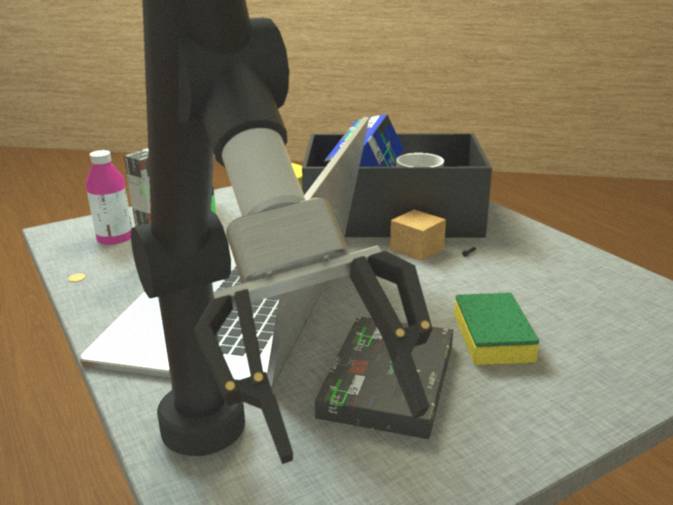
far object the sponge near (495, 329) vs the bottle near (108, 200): The bottle
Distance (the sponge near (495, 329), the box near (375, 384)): 17.4 centimeters
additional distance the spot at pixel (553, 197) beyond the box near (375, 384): 260.3 centimeters
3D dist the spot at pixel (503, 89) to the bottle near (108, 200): 283.2 centimeters
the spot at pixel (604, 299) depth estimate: 90.1 centimeters
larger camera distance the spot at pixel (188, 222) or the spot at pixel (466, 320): The spot at pixel (466, 320)
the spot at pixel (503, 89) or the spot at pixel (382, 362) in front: The spot at pixel (382, 362)
